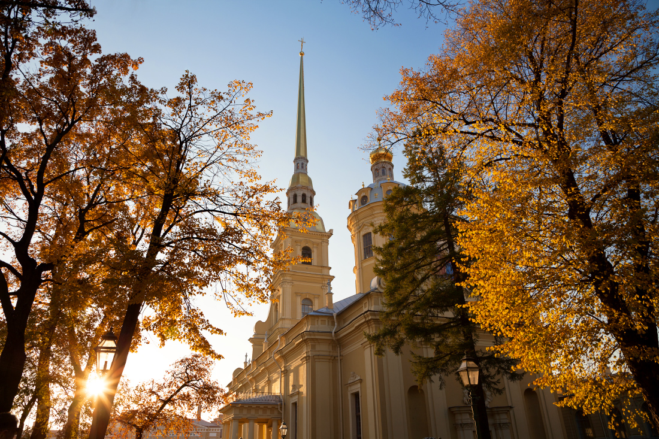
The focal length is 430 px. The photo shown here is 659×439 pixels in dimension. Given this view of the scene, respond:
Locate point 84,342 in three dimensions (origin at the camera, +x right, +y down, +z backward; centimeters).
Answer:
(-737, 372, -1295)

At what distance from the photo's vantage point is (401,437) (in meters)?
17.7

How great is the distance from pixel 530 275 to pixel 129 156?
9.03 metres

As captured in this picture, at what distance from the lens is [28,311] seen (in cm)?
771

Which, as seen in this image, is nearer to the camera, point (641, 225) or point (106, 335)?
point (641, 225)

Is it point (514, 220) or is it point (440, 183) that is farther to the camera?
point (440, 183)

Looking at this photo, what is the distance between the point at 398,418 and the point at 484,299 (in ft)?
37.2

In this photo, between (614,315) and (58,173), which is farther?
(58,173)

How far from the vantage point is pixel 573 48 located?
9.13m

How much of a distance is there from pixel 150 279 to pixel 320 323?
53.5 ft

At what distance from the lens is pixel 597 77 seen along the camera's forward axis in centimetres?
865

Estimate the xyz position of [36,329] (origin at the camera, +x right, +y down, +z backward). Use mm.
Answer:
(-7818, 2923, -11461)

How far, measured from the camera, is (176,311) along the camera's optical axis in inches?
386

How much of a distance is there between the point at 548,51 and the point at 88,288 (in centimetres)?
1124

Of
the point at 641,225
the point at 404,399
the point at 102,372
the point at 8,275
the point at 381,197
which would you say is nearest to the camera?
the point at 641,225

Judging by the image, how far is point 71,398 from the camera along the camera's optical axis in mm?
13461

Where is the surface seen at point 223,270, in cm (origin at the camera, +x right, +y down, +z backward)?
(-236, 114, -960)

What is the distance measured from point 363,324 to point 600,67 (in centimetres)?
1445

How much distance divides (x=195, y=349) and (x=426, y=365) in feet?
23.2

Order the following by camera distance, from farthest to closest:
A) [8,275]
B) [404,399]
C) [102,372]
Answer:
[404,399] → [8,275] → [102,372]

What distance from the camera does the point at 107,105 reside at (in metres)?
9.75

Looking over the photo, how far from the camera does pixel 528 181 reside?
8375 millimetres

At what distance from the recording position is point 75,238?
376 inches
